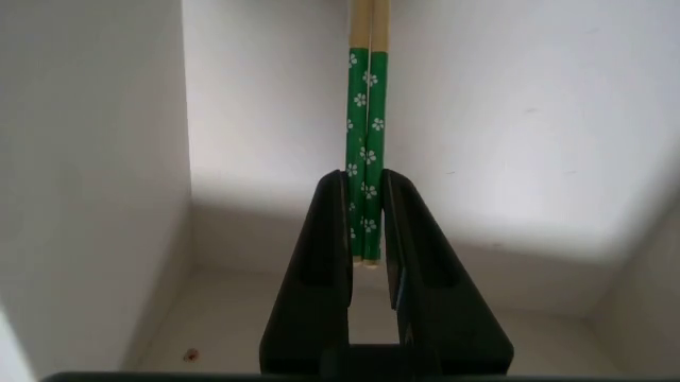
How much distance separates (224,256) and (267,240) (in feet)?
0.12

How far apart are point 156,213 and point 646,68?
286 millimetres

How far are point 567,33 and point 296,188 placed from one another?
7.08 inches

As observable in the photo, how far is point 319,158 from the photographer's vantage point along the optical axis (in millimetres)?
223

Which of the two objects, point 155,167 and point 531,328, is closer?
point 155,167

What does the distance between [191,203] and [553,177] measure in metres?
0.24

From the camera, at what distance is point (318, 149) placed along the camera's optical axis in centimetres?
22.0

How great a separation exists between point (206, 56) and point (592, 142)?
23.7 centimetres

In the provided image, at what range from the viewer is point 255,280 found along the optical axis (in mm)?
263

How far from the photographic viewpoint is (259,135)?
0.706ft

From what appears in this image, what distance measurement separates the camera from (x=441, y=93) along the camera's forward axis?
7.99 inches

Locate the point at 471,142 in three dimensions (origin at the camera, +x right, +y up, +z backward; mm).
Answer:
(83, 31, -217)

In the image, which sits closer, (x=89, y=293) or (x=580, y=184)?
(x=89, y=293)

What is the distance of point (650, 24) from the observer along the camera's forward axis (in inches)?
7.27

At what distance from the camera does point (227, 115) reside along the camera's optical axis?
8.18 inches

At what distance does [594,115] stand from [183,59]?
24.1cm

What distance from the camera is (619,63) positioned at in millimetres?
193

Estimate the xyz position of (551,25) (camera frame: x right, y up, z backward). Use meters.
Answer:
(0.114, 0.090, -0.185)

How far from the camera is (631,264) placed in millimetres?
255

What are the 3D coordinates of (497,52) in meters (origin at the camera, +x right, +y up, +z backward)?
(0.088, 0.078, -0.191)

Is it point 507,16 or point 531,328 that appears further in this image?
point 531,328
